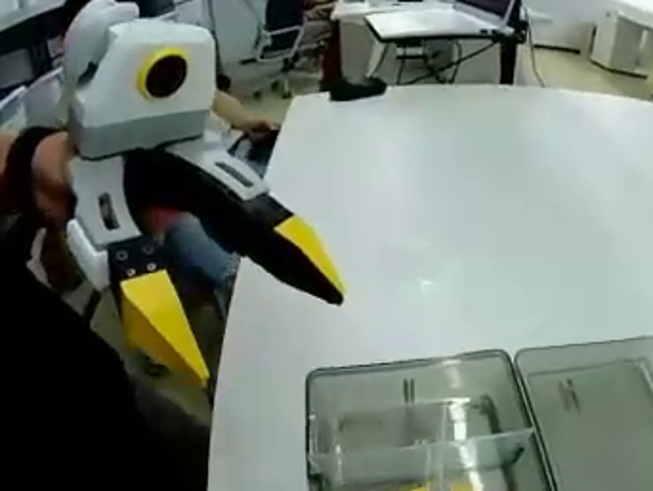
Query: How far from the surface at (102, 167) is the surface at (438, 100) in millimeters? Leave out the unit.
Result: 607
Query: Out of the surface at (254, 85) and the surface at (102, 167), which one is the farther away?
Result: surface at (254, 85)
Query: The surface at (230, 430) is how far from the camera in millimeters? Leave out the unit.
Result: 249
Query: The surface at (279, 31) or the surface at (438, 100): which one is nearer the camera?
Result: surface at (438, 100)
